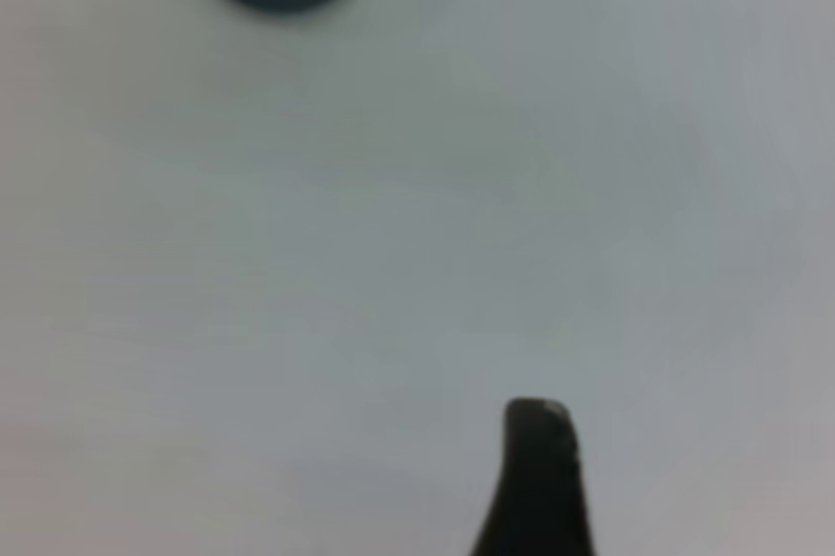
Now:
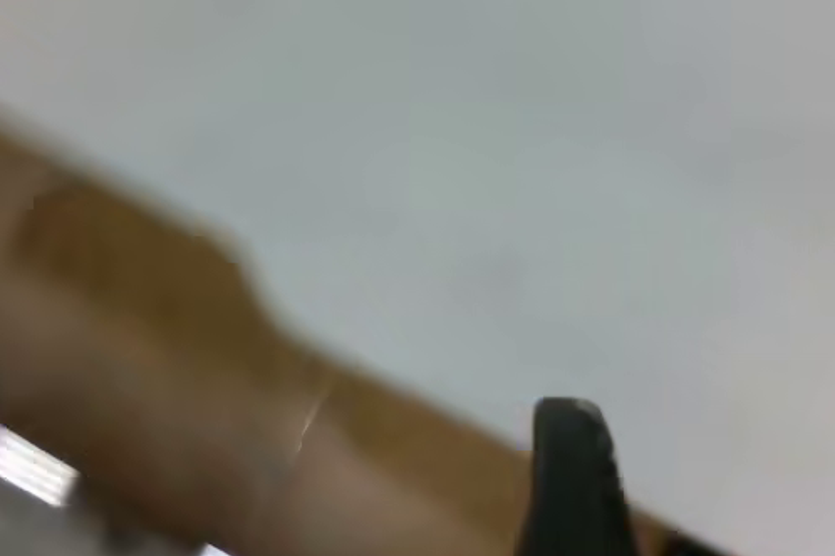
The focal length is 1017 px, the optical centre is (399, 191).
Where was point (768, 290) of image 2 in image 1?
[460, 401]
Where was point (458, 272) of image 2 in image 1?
[146, 487]
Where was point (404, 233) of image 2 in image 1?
[76, 465]
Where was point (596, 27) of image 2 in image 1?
[226, 189]
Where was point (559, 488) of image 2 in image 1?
on the gripper
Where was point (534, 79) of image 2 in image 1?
[176, 259]
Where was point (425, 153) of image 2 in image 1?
[78, 370]
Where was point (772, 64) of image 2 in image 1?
[402, 181]
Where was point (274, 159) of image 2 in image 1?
out of view
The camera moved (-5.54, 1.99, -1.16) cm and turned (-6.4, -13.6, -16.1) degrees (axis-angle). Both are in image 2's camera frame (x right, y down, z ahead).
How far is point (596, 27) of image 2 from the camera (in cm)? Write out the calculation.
In image 1: (226, 189)
Lens distortion: small
With the camera's turn undone = (226, 189) rotated by (6.4, 13.6, 16.1) degrees = (489, 62)
Shift in x = 489 - 596 = -107 px
Pixels from centre = 489 - 399 = 90 px
Depth = (focal length × move right - pixels from centre × move ahead) / shift = (1017 × (-5.54) - 90 × (-1.16)) / (-107) = (-5634.18 - (-104.4)) / (-107) = -5529.78 / (-107) = 51.7 cm
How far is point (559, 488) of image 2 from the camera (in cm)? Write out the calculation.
In image 1: it moves with the camera, so can't triangulate
Estimated depth ≈ 10.2 cm
